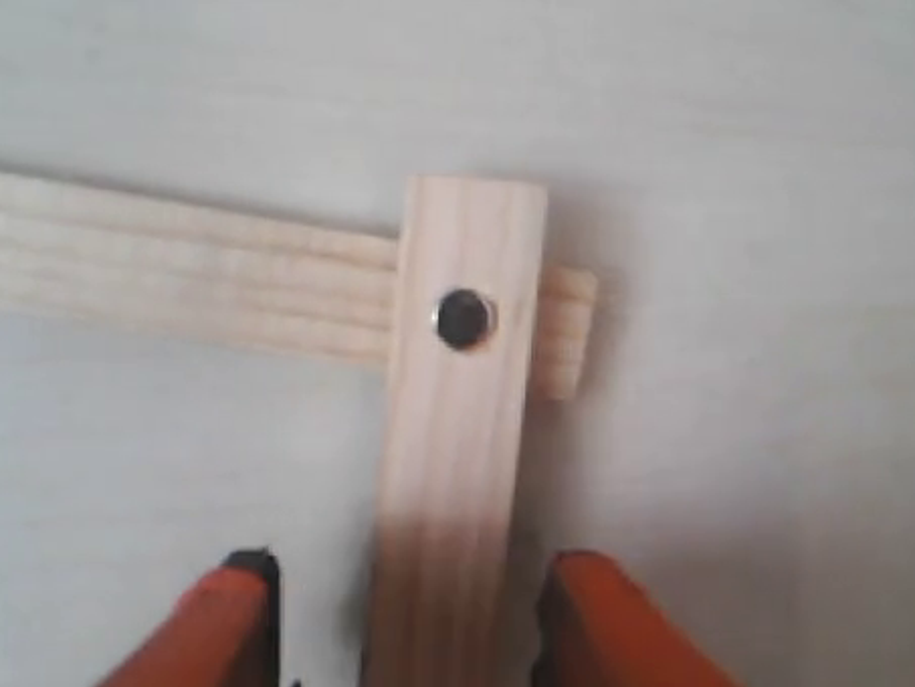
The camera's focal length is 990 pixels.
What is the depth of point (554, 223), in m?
0.135
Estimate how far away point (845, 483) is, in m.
0.140
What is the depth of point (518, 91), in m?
0.134
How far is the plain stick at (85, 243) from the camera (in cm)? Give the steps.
Physical size ≈ 1.6 cm
Edges: (74, 317), (95, 188)
Apparent size = √((95 - 74)² + (317 - 188)²) = 131 px
Depth = focal length × physical size / apparent size = 990 × 1.6 / 131 = 12.1 cm
